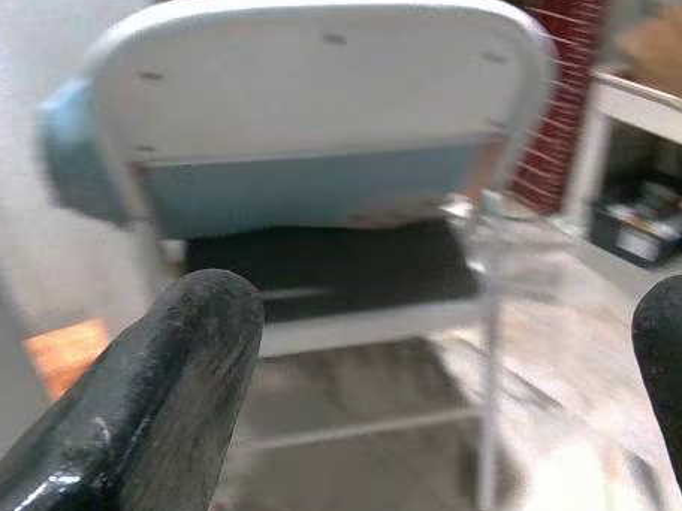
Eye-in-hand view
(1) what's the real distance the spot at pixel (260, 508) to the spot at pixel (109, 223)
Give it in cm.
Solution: ~52.8 centimetres.
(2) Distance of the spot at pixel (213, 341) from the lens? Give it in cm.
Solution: ~8.3 centimetres.
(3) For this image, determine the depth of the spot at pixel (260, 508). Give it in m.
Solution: ~0.972 metres.
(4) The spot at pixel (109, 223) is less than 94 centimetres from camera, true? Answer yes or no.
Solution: Yes.
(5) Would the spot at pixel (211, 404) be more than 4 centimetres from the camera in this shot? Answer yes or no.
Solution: Yes.
